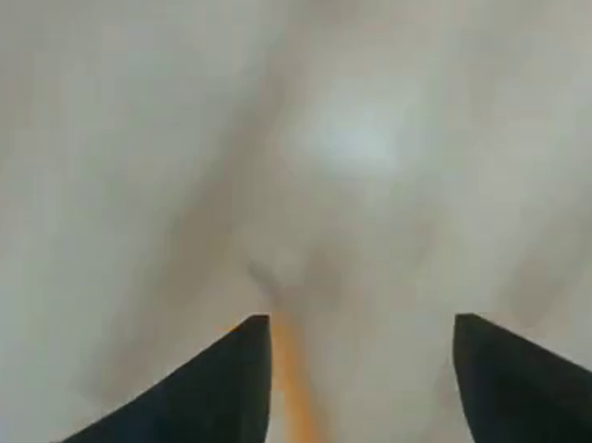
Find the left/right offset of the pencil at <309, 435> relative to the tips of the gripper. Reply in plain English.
1.2cm to the left to line up with the pencil at <309, 435>.
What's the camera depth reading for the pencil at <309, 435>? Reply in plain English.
Roughly 18.2cm.
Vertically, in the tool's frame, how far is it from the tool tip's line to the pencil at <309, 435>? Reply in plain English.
Nudge it 6.8cm down.
